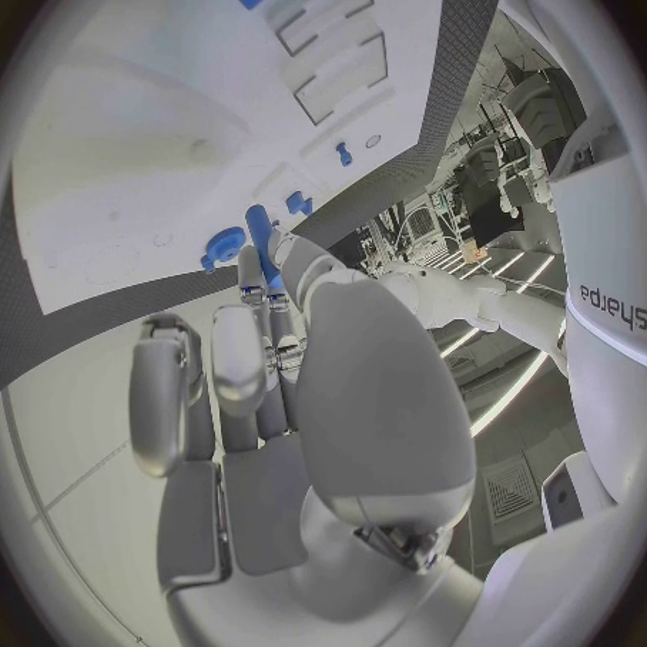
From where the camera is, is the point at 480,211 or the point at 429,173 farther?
the point at 480,211

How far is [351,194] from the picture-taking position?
0.350 metres

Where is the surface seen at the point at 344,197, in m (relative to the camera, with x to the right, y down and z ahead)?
(0.042, -0.201, 0.349)

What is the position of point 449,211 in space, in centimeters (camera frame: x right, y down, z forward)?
(223.3, -156.3, 272.6)

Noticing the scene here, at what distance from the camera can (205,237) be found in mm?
207

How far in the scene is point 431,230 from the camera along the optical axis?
2.356 meters

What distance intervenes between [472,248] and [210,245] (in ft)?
13.356

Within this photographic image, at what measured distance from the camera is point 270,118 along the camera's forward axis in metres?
0.113

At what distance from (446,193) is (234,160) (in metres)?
3.706

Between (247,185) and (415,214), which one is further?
(415,214)

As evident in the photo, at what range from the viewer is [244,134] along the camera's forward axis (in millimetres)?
114

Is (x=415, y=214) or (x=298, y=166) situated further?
(x=415, y=214)

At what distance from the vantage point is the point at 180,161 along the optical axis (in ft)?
0.319

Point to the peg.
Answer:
(261, 240)

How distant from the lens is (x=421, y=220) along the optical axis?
2.357m

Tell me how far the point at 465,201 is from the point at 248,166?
322.8cm

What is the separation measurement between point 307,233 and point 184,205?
316mm

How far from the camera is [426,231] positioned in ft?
7.826
